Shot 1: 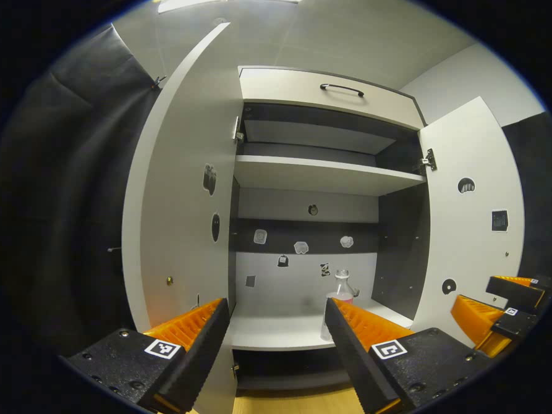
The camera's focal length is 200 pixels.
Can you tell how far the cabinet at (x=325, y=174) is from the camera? Around 17.8 inches
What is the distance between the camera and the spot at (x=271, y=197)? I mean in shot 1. Around 25.5 inches
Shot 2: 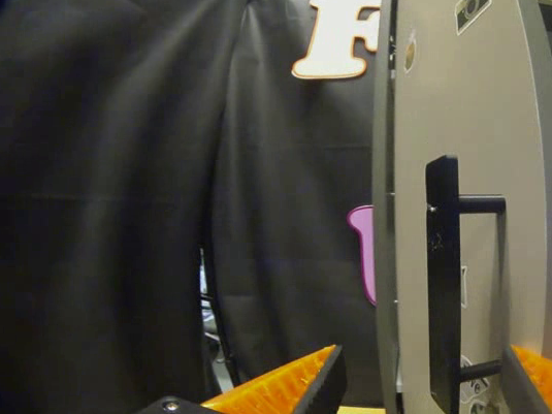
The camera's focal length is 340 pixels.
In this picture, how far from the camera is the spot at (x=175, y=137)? Around 24.5 inches
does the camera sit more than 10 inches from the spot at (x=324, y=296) Yep
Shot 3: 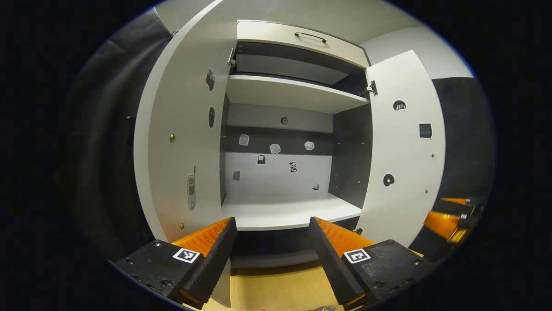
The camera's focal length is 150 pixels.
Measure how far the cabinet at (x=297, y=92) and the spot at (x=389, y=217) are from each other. Around 21.0 inches
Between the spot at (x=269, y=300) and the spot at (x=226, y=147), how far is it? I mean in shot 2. Around 16.0 inches
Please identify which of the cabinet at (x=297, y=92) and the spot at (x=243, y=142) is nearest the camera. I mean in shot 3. The cabinet at (x=297, y=92)
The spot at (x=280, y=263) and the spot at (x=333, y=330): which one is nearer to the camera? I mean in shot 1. The spot at (x=333, y=330)
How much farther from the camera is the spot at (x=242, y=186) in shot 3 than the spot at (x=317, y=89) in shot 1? 10.1 inches
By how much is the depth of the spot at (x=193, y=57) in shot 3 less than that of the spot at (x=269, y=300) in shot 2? 26.5 inches
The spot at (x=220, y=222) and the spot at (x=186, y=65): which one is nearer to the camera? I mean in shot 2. The spot at (x=186, y=65)
